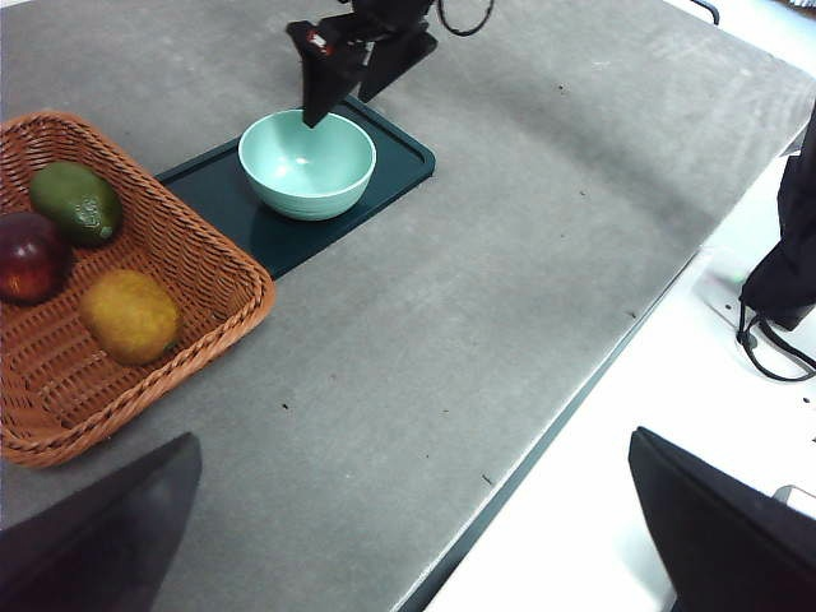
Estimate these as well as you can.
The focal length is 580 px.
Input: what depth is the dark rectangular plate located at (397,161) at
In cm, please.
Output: About 61.2 centimeters
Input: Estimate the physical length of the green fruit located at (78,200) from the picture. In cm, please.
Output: About 7.6 centimeters
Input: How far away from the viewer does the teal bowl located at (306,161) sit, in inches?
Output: About 22.5 inches
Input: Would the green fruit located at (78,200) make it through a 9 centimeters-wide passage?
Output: Yep
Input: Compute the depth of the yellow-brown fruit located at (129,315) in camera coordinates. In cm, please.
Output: About 39.8 centimeters
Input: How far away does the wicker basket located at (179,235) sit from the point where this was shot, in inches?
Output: About 17.9 inches
